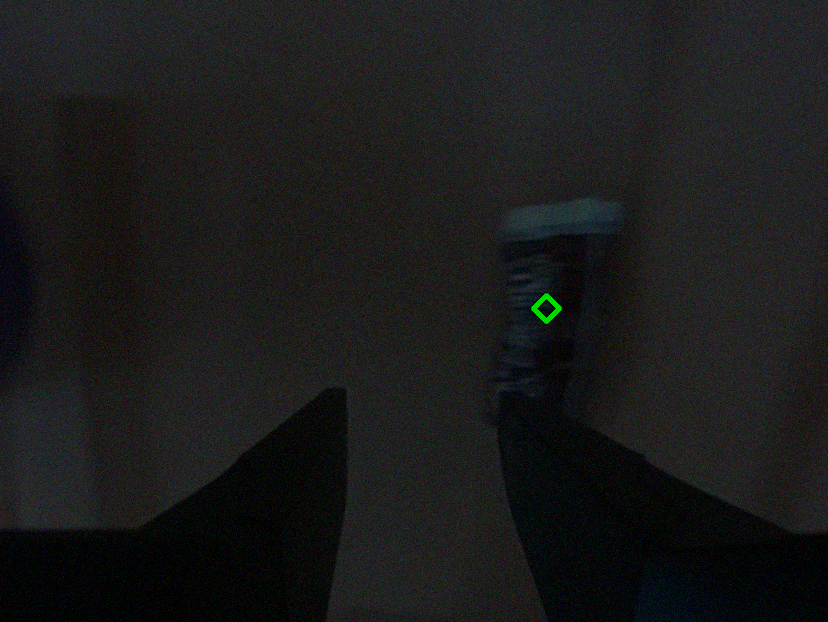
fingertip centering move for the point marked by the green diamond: right by 1.5 inches, then up by 0.2 inches
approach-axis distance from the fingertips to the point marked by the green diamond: 1.9 inches
